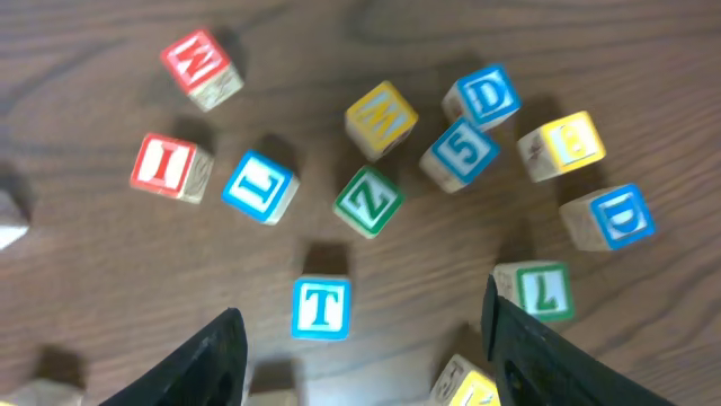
Q: Specify the displacement of the fingertips to the block at <196, 61>, resolved along the gripper's left-right, up-down and forward-back axes.
A: The fingertips need to go 9 cm to the left, 6 cm up and 15 cm forward.
Q: Relative to the TCP, is the wooden cube at <561, 147> off to the right?
A: Yes
Q: What's the approach distance from the fingertips to the wooden cube at <561, 147>?
A: The wooden cube at <561, 147>: 13 cm.
